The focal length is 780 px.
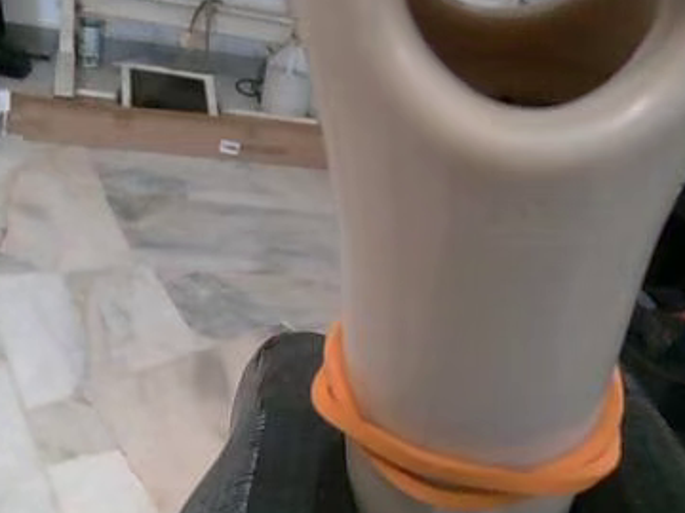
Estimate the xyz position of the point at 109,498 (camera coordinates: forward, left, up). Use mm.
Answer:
(1050, 316, -330)

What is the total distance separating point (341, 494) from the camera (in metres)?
0.066

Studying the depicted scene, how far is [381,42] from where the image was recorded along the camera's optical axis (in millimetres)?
61

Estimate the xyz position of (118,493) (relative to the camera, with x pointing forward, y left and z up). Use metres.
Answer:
(1.063, 0.307, -0.327)

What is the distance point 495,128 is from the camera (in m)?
0.061

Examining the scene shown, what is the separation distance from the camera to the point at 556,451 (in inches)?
2.30

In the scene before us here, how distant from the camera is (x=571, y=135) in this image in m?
0.061

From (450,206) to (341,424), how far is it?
0.066ft

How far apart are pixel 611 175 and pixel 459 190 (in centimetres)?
1.2

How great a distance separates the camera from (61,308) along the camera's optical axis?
54.12 inches

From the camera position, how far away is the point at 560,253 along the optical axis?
65mm

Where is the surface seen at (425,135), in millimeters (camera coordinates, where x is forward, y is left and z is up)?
(63, -7, 10)

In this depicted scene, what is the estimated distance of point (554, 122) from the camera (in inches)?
2.43

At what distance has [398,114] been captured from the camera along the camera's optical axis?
6.3cm
